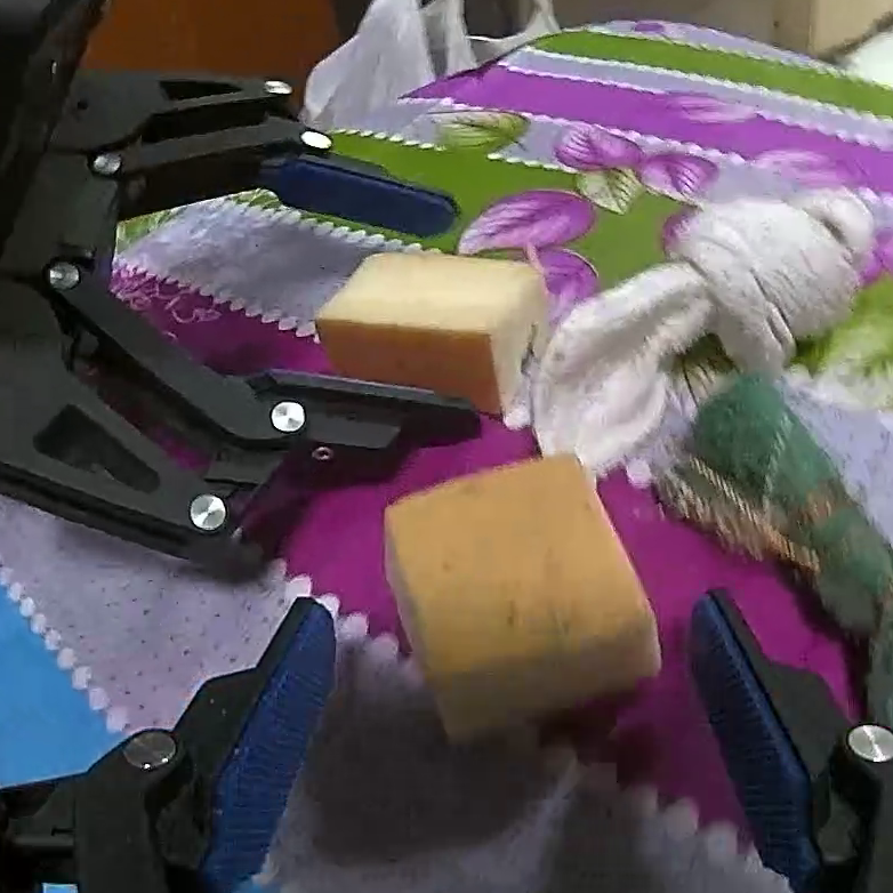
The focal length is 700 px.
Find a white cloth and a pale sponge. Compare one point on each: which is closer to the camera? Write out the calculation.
White cloth: pixel (757, 274), depth: about 15.7 cm
Pale sponge: pixel (516, 589), depth: about 11.8 cm
Depths: 11.8 < 15.7
Closer to the camera: pale sponge
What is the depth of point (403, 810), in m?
0.12
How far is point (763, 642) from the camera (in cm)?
13.6
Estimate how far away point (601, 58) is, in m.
0.34
